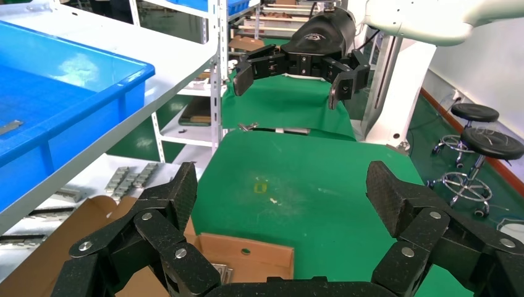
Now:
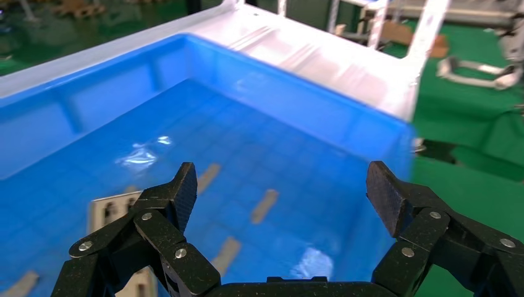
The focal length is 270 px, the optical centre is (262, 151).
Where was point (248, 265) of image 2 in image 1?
out of view
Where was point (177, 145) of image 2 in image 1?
out of view
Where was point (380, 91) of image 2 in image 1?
[178, 64]
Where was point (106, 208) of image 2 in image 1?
out of view
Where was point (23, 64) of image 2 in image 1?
out of view
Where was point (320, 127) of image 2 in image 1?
[92, 80]
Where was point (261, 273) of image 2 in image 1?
out of view
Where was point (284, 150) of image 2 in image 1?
[54, 97]
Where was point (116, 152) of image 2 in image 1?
out of view
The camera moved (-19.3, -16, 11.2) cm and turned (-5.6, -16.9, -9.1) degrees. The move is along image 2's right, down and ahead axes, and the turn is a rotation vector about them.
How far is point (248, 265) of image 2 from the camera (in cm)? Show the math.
Same point in image 1: out of view, so can't triangulate
Depth by eye ≈ 23.6 cm
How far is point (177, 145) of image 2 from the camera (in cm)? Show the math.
Same point in image 1: out of view, so can't triangulate
Depth by eye ≈ 32.8 cm
